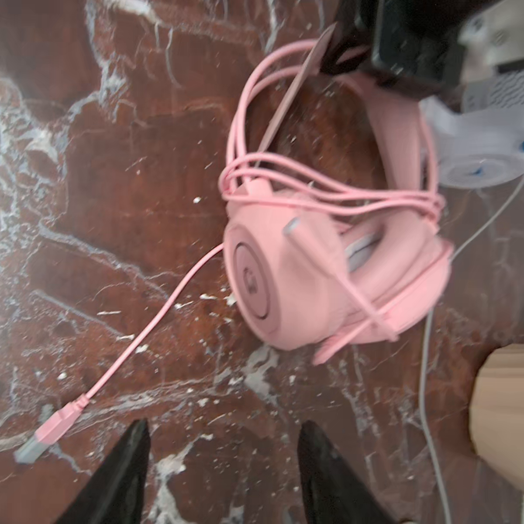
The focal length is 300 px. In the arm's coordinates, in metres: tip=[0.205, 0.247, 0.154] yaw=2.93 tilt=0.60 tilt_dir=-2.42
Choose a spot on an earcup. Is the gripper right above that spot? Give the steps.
Earcup: pixel (293, 304)
Going straight down, the gripper lands at: (146, 335)
Gap right in the image ≈ 0.068 m
Gap up in the image ≈ 0.029 m
Image right, in the arm's axes = (cos(yaw), sin(yaw)) = (cos(2.93), sin(2.93)) = (-0.978, 0.210)
Image up, in the arm's axes = (-sin(yaw), cos(yaw)) = (-0.210, -0.978)
Move = gap right × image right + gap up × image up = 0.068 × (-0.978, 0.210) + 0.029 × (-0.210, -0.978) = (-0.073, -0.014) m
New position = tip + move = (0.205, 0.247) + (-0.073, -0.014) = (0.132, 0.233) m
Distance to move = √((-0.073)² + (-0.014)²) = 0.074 m
Lined up (within 0.02 m)? 0.074 ≥ 0.02, so no
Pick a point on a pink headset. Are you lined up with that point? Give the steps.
Pink headset: pixel (337, 282)
Going straight down, the gripper lands at: (146, 335)
Gap right in the image ≈ 0.076 m
Gap up in the image ≈ 0.042 m
Image right, in the arm's axes = (cos(yaw), sin(yaw)) = (cos(2.93), sin(2.93)) = (-0.978, 0.210)
Image up, in the arm's axes = (-sin(yaw), cos(yaw)) = (-0.210, -0.978)
Move = gap right × image right + gap up × image up = 0.076 × (-0.978, 0.210) + 0.042 × (-0.210, -0.978) = (-0.083, -0.025) m
New position = tip + move = (0.205, 0.247) + (-0.083, -0.025) = (0.122, 0.222) m
Distance to move = √((-0.083)² + (-0.025)²) = 0.087 m
Lined up (within 0.02 m)? 0.087 ≥ 0.02, so no
